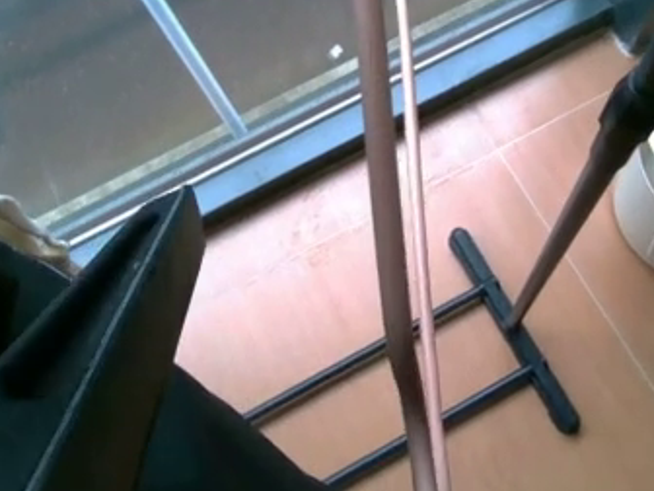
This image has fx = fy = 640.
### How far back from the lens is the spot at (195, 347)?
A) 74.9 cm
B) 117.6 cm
B)

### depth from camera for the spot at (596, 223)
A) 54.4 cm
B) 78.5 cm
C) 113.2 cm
C)

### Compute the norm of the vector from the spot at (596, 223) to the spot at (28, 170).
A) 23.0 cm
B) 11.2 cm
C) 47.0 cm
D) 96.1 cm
D)

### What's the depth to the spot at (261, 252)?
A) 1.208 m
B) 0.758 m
A)

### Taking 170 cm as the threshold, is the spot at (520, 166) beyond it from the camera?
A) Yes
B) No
B)

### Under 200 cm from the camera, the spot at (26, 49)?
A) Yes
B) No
A)

